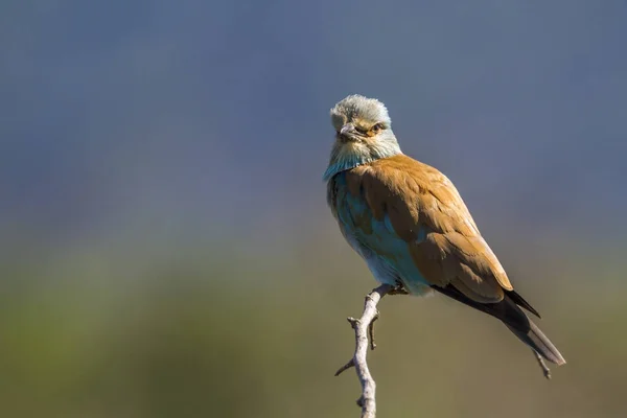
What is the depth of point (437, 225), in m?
7.54
